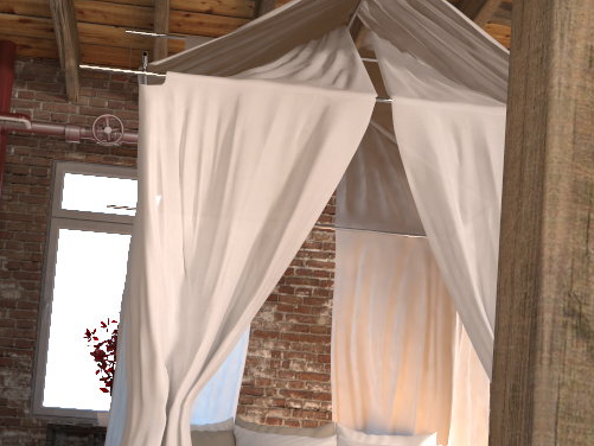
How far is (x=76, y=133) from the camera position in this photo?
274 inches

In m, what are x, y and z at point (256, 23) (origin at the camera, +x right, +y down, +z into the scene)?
(-0.15, -0.73, 4.00)

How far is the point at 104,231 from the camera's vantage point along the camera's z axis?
736 cm

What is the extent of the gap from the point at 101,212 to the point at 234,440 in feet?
7.68

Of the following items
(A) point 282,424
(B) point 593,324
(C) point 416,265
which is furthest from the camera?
(A) point 282,424

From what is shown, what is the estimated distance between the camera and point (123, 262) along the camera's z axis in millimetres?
7340

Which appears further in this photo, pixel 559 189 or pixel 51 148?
pixel 51 148

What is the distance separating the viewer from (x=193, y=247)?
383cm

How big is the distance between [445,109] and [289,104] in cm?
58

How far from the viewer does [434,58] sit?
4592 mm

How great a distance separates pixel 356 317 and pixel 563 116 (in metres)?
3.94

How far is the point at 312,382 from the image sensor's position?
725 cm

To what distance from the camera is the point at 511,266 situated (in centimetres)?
233

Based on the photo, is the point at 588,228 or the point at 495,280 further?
the point at 495,280

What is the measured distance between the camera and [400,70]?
171 inches

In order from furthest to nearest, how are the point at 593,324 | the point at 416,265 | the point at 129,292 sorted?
1. the point at 416,265
2. the point at 129,292
3. the point at 593,324

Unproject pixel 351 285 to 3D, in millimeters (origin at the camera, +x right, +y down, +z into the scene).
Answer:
(319, 365, 6122)

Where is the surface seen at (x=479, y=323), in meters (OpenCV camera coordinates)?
(0.68, 0.37, 3.87)

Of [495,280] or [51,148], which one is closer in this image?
[495,280]

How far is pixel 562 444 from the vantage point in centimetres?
207

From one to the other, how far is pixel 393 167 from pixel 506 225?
339 cm

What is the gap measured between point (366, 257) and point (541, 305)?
4039mm

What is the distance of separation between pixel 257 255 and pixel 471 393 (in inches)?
81.9
